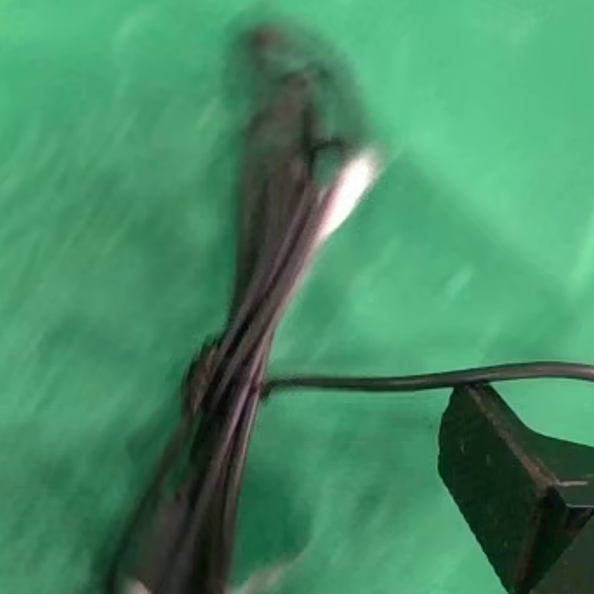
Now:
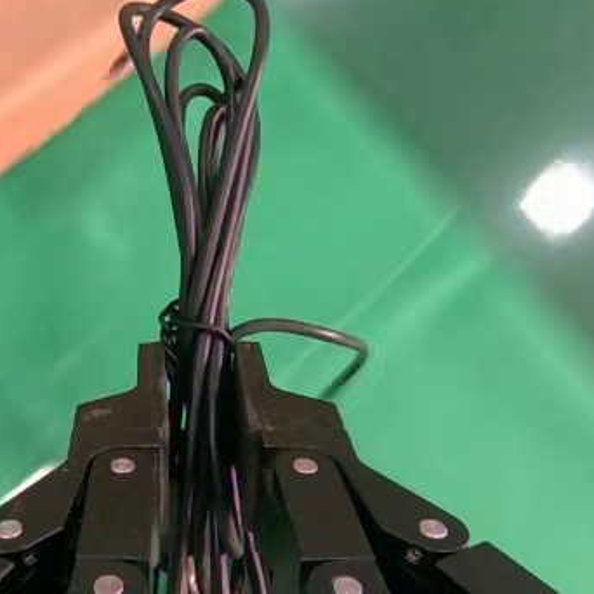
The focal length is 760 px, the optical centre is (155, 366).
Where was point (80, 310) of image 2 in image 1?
out of view
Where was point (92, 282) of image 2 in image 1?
out of view
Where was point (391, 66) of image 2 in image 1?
out of view
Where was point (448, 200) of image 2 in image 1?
out of view
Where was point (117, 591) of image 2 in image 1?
on the gripper
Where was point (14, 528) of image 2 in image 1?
on the gripper
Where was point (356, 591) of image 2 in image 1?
on the gripper
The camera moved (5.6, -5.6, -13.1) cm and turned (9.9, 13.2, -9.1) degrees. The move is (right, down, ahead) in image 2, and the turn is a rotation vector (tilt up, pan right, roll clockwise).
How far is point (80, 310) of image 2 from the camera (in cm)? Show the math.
In image 1: out of view, so can't triangulate
Estimated depth ≈ 34.6 cm
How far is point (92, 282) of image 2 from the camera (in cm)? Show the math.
In image 1: out of view, so can't triangulate
Estimated depth ≈ 35.3 cm
